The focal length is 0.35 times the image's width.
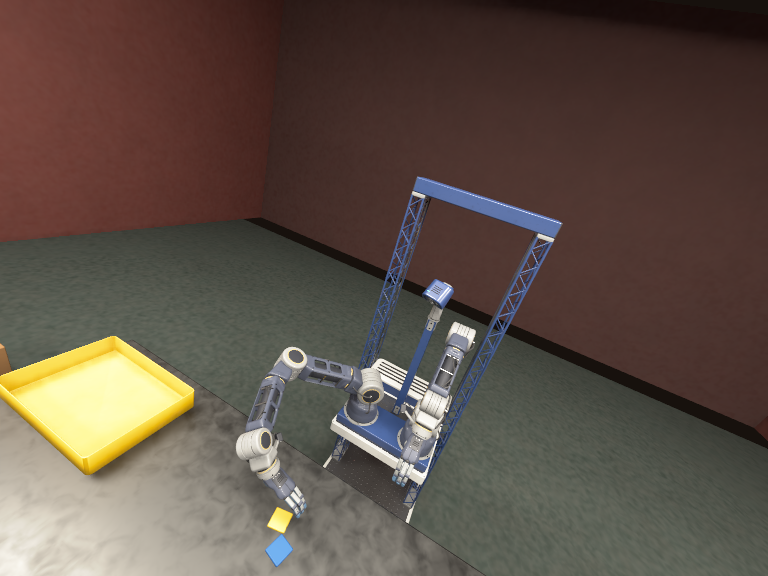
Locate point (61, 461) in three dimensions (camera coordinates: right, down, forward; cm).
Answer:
(-103.6, 55.7, 95.2)

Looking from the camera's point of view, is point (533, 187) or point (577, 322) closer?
point (533, 187)

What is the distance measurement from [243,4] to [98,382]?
5.855m

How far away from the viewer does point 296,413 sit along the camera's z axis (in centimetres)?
236.1

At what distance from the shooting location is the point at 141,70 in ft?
12.354

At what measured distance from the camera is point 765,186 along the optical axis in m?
3.520

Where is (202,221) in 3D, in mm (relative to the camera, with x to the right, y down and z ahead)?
(-3291, -1206, 5375)

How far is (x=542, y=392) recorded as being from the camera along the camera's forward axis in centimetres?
355.7

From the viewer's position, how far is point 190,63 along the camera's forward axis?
4.217m

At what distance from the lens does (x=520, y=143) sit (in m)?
4.346

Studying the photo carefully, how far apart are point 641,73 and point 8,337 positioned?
6.898 m

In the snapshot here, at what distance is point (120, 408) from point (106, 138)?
168.08 inches

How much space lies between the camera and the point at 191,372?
2.434m

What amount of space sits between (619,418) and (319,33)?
23.565 ft

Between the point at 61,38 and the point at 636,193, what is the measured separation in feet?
22.802

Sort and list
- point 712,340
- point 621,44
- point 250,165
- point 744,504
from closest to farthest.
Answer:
point 744,504, point 621,44, point 712,340, point 250,165

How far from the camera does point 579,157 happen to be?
162.40 inches

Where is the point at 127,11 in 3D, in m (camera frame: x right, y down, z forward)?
(-2.978, -3.211, 3.442)

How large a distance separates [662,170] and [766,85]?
44.20 inches

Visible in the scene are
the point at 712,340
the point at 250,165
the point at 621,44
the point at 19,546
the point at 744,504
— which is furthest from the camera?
the point at 250,165

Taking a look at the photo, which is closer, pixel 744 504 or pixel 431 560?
pixel 431 560

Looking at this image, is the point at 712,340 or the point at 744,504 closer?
the point at 744,504

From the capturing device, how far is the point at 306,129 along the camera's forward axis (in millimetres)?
5600
